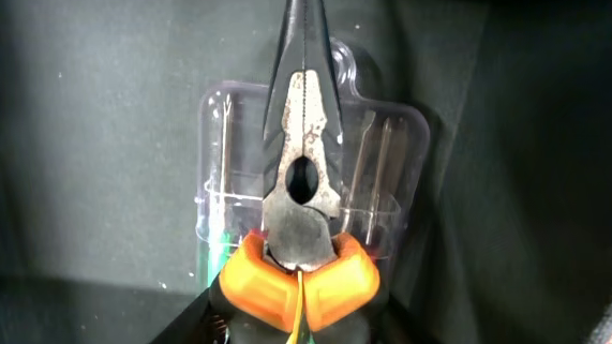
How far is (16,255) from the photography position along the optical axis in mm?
151

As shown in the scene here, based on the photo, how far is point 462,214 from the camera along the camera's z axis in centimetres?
11.6

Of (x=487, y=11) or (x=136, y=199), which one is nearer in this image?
(x=487, y=11)

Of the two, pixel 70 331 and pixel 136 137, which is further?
pixel 70 331

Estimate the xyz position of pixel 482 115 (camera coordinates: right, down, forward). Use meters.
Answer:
(0.056, -0.018, 0.110)

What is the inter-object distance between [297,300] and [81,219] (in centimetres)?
11.7

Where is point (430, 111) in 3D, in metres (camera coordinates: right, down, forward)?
(0.044, -0.021, 0.124)

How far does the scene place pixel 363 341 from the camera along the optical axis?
74mm

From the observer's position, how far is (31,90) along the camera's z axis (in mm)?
125

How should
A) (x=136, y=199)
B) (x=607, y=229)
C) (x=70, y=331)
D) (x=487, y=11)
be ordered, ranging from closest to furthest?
(x=607, y=229) < (x=487, y=11) < (x=136, y=199) < (x=70, y=331)

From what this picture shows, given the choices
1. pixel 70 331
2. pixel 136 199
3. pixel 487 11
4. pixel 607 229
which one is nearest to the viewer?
pixel 607 229

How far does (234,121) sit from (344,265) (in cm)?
7.2

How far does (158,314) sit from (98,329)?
0.034 metres

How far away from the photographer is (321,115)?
0.252 ft

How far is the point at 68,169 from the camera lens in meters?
0.136

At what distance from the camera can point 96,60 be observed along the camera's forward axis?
121 mm

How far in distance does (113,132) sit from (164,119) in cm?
2.1

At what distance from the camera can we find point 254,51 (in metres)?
0.119

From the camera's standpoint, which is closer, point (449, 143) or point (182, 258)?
point (449, 143)

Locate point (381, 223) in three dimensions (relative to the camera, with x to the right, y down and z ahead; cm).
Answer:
(3.0, 2.1, 14.0)

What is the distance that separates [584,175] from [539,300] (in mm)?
29

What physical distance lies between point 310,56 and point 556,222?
0.063 metres

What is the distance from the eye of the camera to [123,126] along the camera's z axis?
0.129 meters
